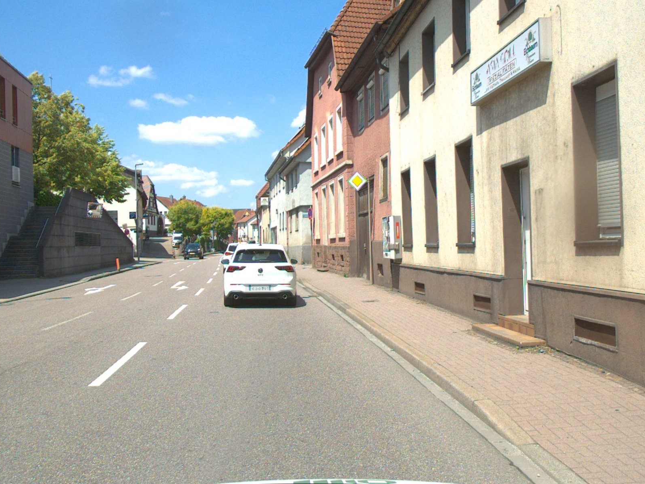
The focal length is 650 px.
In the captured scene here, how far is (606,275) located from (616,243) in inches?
17.1

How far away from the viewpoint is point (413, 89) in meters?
14.7

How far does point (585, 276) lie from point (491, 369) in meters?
1.42

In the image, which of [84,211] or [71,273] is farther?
[84,211]

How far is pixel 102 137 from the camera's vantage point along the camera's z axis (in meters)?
53.6

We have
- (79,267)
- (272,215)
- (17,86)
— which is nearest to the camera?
(17,86)

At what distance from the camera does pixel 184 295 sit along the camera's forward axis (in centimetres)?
1916

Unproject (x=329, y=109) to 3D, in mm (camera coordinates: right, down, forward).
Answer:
(299, -5457, 28129)

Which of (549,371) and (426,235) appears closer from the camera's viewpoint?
(549,371)

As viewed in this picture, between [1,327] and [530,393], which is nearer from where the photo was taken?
[530,393]

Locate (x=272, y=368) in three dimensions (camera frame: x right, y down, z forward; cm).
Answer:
(-61, 147, 794)

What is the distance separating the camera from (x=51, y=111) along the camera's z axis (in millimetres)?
38463

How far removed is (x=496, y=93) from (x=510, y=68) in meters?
0.65

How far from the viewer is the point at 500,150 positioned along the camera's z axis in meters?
9.53

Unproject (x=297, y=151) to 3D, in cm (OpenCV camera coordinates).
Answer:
(-177, -601, 4532)

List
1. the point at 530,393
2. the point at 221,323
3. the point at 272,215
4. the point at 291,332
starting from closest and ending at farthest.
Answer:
the point at 530,393 < the point at 291,332 < the point at 221,323 < the point at 272,215

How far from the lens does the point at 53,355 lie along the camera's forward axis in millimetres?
8841

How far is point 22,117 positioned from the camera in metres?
32.0

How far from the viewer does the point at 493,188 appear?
986cm

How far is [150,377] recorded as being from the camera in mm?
7428

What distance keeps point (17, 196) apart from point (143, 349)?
25.1 metres

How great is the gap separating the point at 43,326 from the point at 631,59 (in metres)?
11.0

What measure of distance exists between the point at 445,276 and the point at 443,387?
18.6 feet
